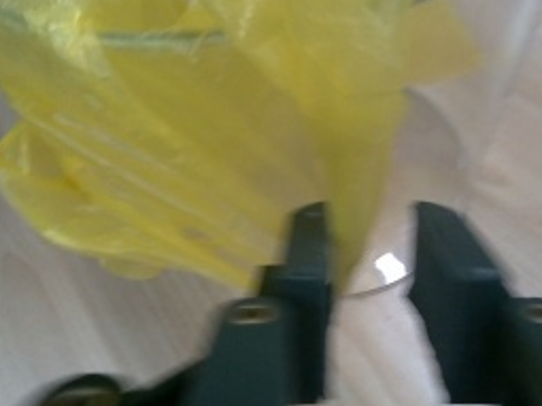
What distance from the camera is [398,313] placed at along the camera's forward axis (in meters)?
0.201

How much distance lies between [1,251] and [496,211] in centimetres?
26.4

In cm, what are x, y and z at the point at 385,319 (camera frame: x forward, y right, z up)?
(20.1, 5.2, -5.2)

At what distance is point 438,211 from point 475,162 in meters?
0.151

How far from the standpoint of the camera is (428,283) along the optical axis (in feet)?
0.279

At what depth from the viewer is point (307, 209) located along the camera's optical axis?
10.9cm

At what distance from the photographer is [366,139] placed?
0.096 meters

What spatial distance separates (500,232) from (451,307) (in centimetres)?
15.6

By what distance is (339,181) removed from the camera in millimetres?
104

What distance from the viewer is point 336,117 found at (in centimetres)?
9.6

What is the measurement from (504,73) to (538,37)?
38mm

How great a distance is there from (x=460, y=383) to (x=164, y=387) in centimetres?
4.8

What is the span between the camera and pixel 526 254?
19.9cm

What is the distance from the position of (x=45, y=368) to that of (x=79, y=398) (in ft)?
0.633

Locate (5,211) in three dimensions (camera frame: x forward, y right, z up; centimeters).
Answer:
(28.8, -15.1, -0.5)

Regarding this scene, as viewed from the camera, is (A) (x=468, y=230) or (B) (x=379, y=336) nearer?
(A) (x=468, y=230)

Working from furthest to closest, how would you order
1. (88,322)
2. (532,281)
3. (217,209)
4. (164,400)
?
(88,322) → (532,281) → (217,209) → (164,400)

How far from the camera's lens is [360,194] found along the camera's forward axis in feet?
0.343

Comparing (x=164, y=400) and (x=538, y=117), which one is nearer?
(x=164, y=400)

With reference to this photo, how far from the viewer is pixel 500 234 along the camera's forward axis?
0.677 feet

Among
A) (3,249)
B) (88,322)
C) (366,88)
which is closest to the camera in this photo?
(366,88)

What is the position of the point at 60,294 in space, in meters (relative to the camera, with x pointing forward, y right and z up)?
(0.250, -0.105, -0.047)

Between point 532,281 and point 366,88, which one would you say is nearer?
point 366,88
